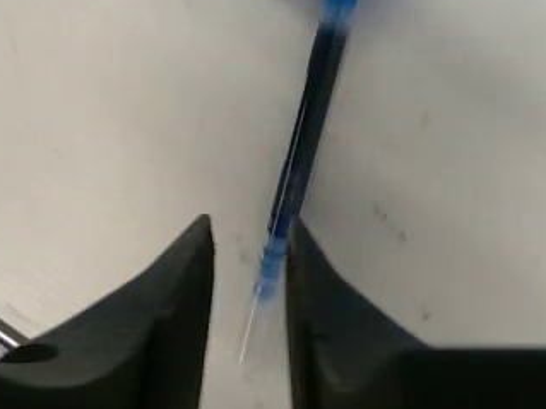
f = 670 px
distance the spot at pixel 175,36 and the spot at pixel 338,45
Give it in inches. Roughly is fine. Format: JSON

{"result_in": 2}

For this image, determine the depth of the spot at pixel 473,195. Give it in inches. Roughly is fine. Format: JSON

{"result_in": 8}

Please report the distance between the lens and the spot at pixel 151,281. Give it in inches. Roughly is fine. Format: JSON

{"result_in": 4}

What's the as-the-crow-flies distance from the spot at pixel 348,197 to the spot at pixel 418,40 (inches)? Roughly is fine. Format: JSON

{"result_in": 2}

